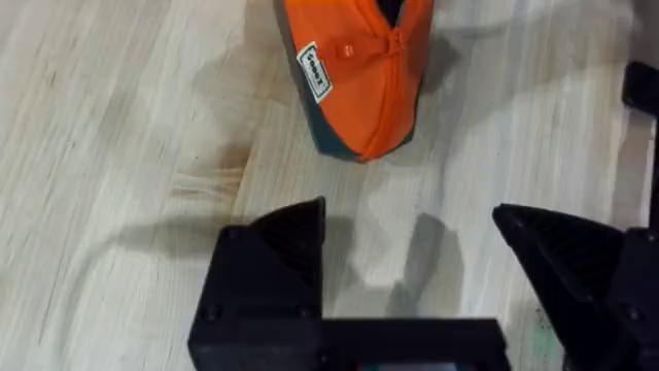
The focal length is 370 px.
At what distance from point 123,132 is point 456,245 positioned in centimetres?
26.8

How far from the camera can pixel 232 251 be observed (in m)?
0.15

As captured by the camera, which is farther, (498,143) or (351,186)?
(498,143)

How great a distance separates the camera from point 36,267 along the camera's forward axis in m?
0.24

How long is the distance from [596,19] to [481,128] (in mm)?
182

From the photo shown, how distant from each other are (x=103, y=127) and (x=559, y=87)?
0.39m

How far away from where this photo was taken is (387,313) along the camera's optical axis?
0.28 metres

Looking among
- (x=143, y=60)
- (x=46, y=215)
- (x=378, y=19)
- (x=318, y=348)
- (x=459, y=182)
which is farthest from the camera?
(x=459, y=182)

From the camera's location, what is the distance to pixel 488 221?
31.1cm

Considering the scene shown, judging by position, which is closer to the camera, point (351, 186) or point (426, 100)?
point (351, 186)

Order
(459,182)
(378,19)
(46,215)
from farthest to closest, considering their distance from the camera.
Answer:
1. (459,182)
2. (46,215)
3. (378,19)

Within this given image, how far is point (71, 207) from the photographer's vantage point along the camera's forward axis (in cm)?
25.5

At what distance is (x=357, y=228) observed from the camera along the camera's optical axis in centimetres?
28.9

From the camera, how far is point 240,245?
15.6 cm

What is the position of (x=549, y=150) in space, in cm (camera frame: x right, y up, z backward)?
(19.9, 3.4, -33.4)

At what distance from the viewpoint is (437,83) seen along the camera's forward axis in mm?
326

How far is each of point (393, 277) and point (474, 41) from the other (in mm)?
225

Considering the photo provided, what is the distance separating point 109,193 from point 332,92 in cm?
17.0

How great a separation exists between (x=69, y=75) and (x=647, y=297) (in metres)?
0.35

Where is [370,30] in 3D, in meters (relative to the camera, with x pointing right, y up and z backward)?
(0.026, 0.093, -0.220)

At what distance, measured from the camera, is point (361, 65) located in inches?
9.09

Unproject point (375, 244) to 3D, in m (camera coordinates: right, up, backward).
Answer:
(0.038, -0.043, -0.290)
